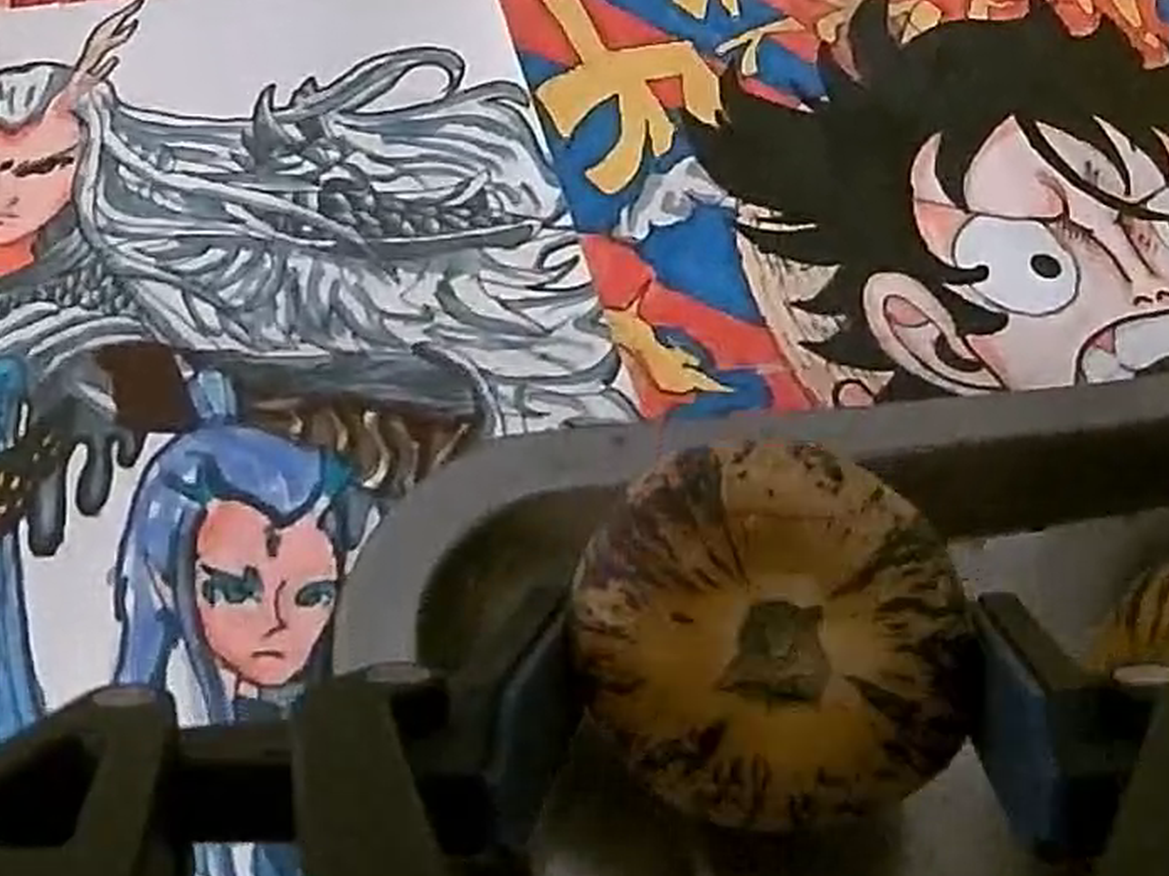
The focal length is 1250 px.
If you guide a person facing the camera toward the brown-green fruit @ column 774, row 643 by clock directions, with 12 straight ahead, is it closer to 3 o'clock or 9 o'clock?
9 o'clock
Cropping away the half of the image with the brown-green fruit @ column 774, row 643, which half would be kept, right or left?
Left
